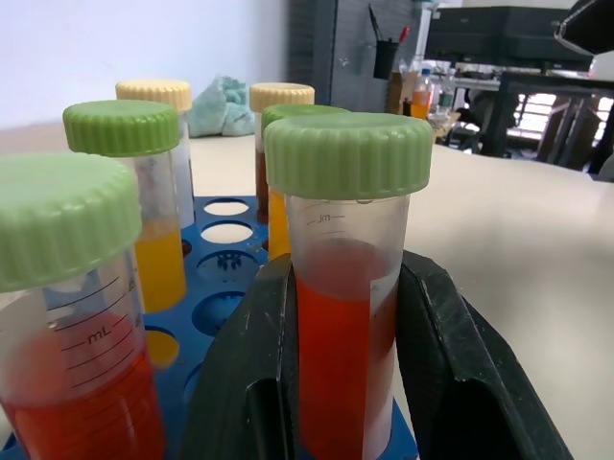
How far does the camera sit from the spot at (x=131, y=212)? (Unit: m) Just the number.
0.070
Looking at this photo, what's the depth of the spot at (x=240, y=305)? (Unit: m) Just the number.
0.075
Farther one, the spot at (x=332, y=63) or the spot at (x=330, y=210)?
spot at (x=332, y=63)
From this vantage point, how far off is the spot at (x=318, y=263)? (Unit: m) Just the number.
0.078
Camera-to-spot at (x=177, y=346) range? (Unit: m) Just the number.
0.129
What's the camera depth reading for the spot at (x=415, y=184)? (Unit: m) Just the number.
0.071
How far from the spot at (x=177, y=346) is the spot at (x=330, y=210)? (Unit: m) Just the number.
0.086
